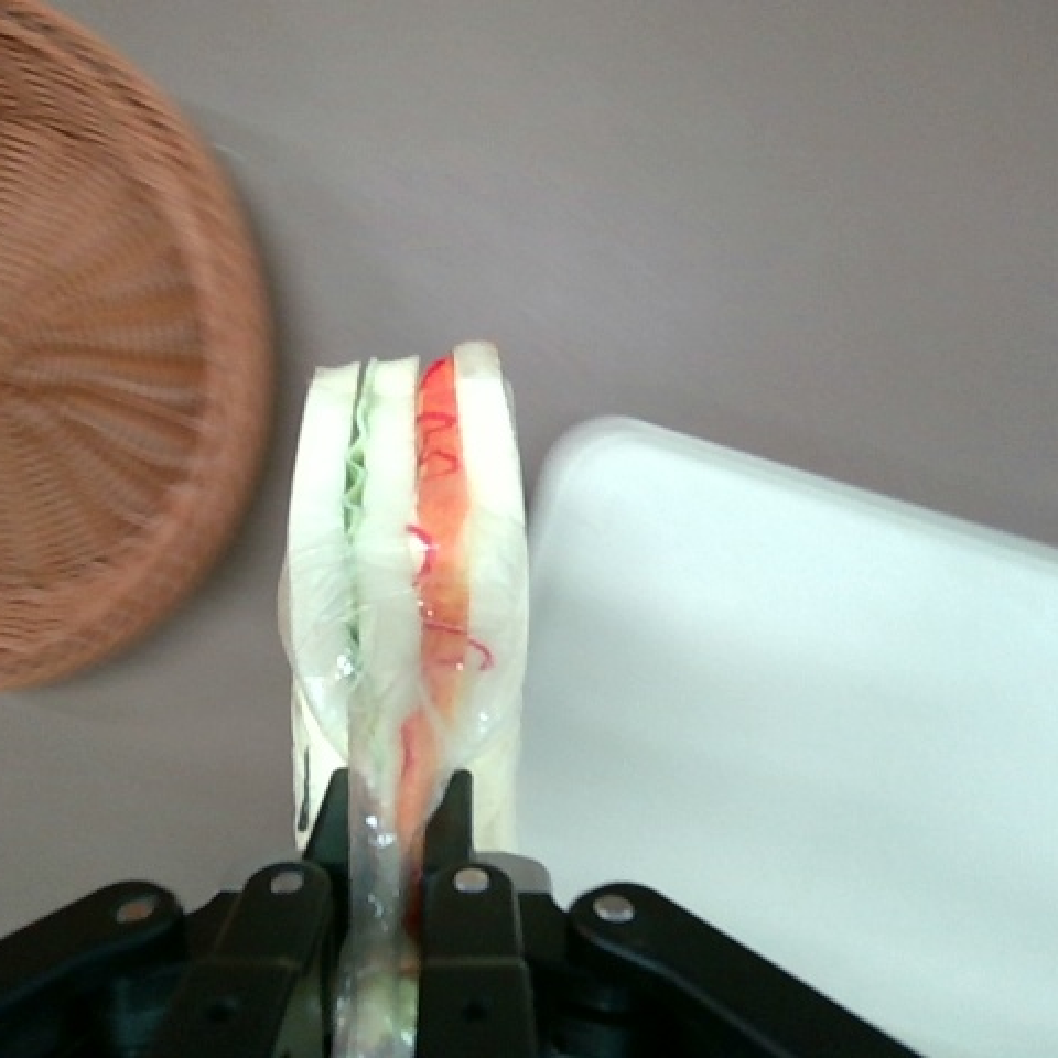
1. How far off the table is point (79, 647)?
about 54 millimetres
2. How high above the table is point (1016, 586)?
about 0 millimetres
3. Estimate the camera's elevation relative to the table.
about 399 millimetres
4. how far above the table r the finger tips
about 246 millimetres
